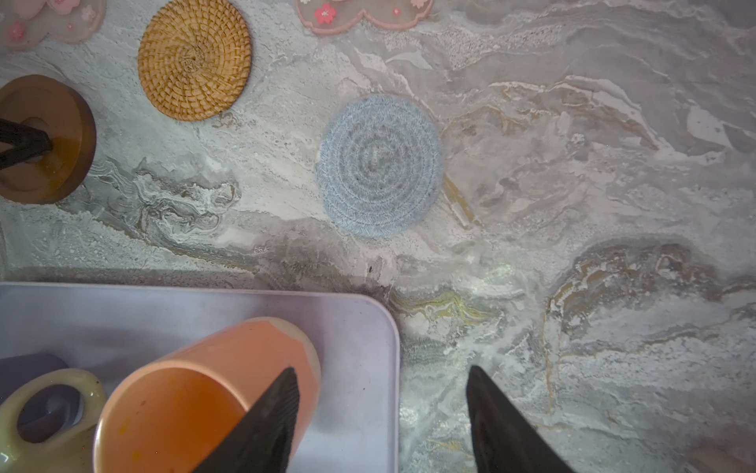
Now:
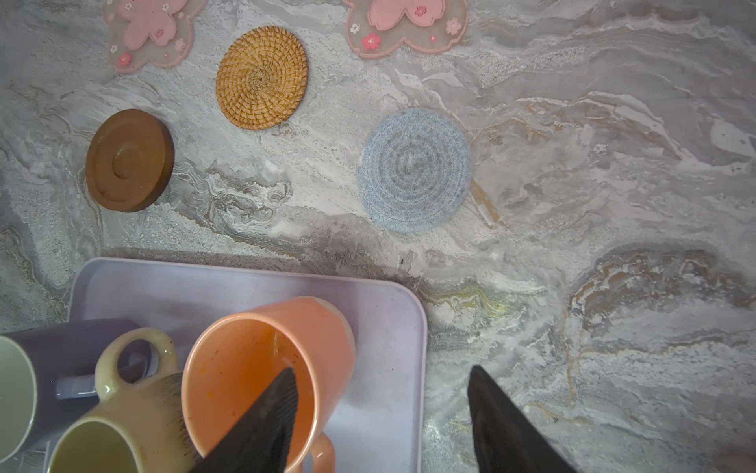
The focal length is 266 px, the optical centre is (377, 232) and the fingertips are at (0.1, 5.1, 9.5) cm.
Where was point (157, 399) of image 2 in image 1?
[75, 460]
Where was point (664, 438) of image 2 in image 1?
[640, 437]
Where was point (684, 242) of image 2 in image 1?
[661, 236]
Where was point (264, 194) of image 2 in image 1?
[207, 197]
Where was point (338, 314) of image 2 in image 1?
[298, 336]
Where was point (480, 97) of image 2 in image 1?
[451, 81]
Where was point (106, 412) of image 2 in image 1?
out of view
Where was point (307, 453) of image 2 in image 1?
out of view
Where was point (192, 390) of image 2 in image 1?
[110, 454]
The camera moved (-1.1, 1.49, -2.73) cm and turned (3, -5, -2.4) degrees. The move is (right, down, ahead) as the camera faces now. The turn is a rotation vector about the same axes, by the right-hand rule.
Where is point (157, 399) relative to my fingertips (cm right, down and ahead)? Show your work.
Same point in image 1: (75, 460)
Lens distortion: small
Corrected for the turn = (75, 460) rotated by (-3, 5, 2.4) degrees = (103, 451)
Parallax in x = 103 − 157 = -54 px
Pixels from centre = 103 − 377 = -274 px
Depth = (focal length × move right − pixels from centre × move ahead) ÷ parallax = (266 × (-1.1) − (-274) × (-2.73)) ÷ (-54) = (-292.6 − 748.02) ÷ (-54) = -1040.62 ÷ (-54) = 19.3 cm
Right of the camera ≈ -16.1 cm
Down from the camera ≈ 11.4 cm
Offset = (right, down, depth) − fingertips = (-16.1, 11.4, 19.3) − (0.1, 5.1, 9.5) = (-16.2, 6.3, 9.8) cm
Would closing now pinch that exact spot? no
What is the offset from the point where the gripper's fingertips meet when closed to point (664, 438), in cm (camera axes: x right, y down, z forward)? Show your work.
Same point in image 1: (640, 437)
Lens distortion: small
Corrected for the turn = (640, 437) rotated by (-3, 5, 2.4) degrees = (694, 496)
Parallax in y = 496 − 438 = 58 px
Pixels from centre = 496 − 232 = 264 px
Depth = (focal length × move down − pixels from centre × move ahead) ÷ parallax = (266 × 1.49 − 264 × (-2.73)) ÷ 58 = (396.34 − (-720.72)) ÷ 58 = 1117.06 ÷ 58 = 19.3 cm
Right of the camera ≈ 20.8 cm
Down from the camera ≈ 14.1 cm
Offset = (right, down, depth) − fingertips = (20.8, 14.1, 19.3) − (0.1, 5.1, 9.5) = (20.7, 9.0, 9.8) cm
Would closing now pinch that exact spot? no
